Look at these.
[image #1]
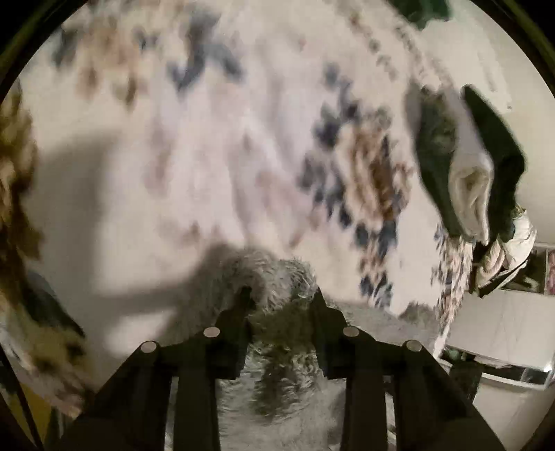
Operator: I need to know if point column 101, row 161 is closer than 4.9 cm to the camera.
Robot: Nope.
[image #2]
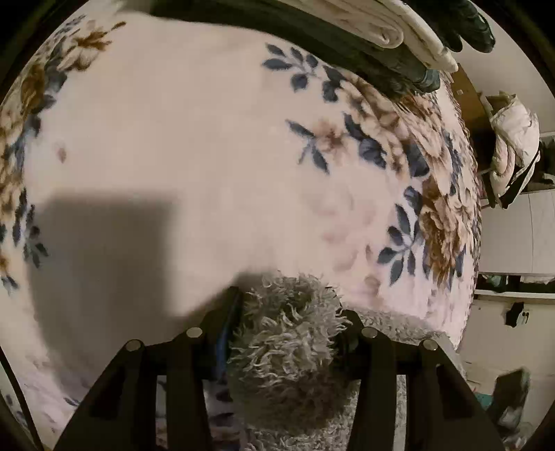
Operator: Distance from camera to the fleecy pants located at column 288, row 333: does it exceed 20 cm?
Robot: Nope.
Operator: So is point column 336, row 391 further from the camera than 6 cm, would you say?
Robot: Yep.
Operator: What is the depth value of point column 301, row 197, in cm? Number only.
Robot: 13.7
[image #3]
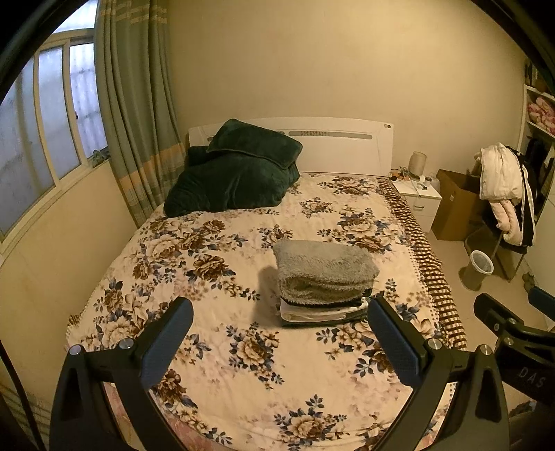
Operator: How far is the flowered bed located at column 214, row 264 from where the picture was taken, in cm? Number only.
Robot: 95.0
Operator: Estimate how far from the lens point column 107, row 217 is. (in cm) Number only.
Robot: 110.1
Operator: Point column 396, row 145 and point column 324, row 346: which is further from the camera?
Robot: point column 396, row 145
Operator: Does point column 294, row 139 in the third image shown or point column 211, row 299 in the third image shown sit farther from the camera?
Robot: point column 294, row 139 in the third image shown
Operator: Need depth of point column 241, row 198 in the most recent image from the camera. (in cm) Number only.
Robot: 128.9
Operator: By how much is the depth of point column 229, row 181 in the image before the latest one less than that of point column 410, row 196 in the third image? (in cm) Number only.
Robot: 133.2
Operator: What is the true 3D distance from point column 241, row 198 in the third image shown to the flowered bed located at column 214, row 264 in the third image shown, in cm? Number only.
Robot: 50.0
